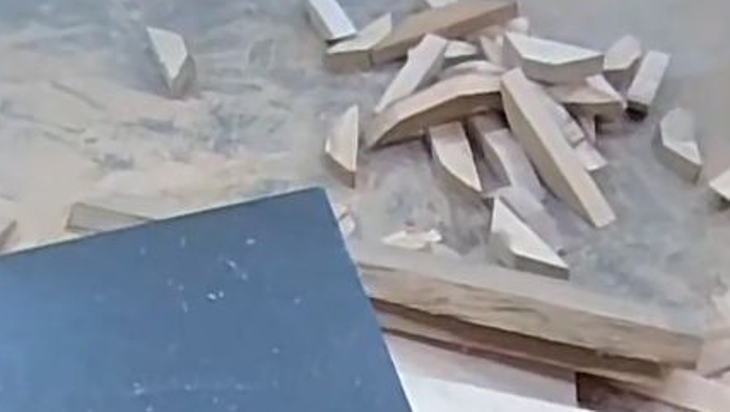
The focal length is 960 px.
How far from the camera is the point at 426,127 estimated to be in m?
1.492

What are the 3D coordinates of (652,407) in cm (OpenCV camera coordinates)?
(35.9, 25.2, 120.9)

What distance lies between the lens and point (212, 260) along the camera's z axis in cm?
44.5

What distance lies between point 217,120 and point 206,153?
0.067 m

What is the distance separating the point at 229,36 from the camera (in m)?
1.679

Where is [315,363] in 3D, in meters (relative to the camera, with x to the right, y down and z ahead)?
(-0.021, 0.067, 0.409)

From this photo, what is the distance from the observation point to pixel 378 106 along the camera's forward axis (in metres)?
1.519

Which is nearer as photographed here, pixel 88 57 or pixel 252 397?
pixel 252 397

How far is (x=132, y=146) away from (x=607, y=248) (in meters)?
0.742

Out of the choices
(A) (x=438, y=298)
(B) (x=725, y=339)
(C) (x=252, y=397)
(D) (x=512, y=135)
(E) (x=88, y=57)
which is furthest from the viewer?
(E) (x=88, y=57)

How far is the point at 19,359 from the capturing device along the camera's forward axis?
40.8 centimetres

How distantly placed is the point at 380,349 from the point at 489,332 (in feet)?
2.484

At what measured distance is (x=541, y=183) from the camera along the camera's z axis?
4.636 ft

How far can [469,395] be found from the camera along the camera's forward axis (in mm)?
1083

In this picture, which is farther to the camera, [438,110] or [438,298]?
[438,110]

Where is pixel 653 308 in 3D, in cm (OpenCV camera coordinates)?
(37.5, 13.3, 125.8)

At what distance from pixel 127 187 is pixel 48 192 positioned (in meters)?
0.117

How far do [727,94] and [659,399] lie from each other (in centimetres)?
60.9

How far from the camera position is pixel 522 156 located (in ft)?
4.681

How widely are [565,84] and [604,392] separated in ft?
1.680

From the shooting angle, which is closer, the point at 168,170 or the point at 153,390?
the point at 153,390

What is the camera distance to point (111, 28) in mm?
1732

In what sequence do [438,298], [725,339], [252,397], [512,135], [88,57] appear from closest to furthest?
[252,397] → [438,298] → [725,339] → [512,135] → [88,57]
